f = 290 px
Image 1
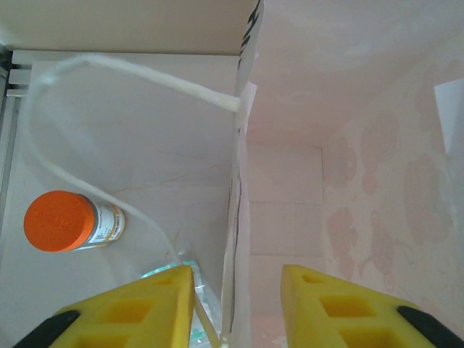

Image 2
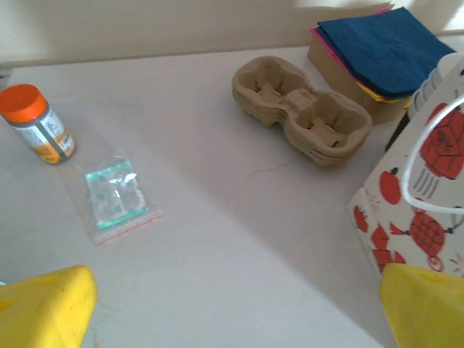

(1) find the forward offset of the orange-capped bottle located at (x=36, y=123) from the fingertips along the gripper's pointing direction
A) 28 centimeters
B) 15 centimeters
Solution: A)
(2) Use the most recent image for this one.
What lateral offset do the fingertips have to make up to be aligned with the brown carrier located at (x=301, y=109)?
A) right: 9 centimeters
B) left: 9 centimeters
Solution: A)
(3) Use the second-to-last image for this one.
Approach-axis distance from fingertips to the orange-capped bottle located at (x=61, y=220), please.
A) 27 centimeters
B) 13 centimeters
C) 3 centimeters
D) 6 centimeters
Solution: B)
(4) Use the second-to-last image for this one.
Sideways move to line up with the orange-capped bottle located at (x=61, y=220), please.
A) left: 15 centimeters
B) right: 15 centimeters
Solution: A)
